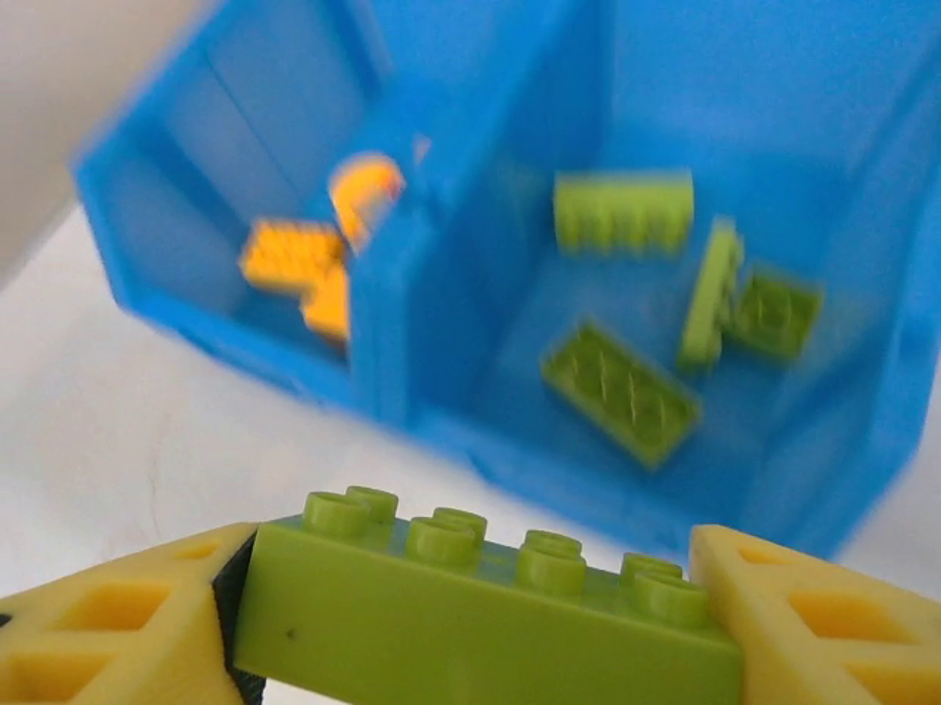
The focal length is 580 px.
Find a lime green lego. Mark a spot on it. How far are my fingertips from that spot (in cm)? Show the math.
Where the fingertips would meet: pixel (475, 558), depth ≈ 9.4 cm
Lime green lego: pixel (644, 410), depth ≈ 24.0 cm
Ahead = object depth − fingertip depth = 24.0 − 9.4 = 14.6 cm
Right of the fingertips ≈ 7.2 cm
Down from the fingertips ≈ -1.0 cm
Straight-line distance = √(ahead² + right² + down²) = √(14.6² + 7.2² + (-1.0)²) = 16.3 cm
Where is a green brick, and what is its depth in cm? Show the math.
Location: (775, 312)
Edge pixels: (761, 352), (788, 281)
Apparent span = √((788 − 761)² + (352 − 281)²) = 76 px
True span ≈ 3.3 cm
Distance = focal length × true span / apparent span = 580 × 3.3 / 76 = 25.2 cm
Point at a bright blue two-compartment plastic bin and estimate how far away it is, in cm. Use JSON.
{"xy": [799, 106], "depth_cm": 27.0}
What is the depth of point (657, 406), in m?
0.240
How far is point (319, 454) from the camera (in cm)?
28.3
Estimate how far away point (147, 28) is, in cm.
48.1
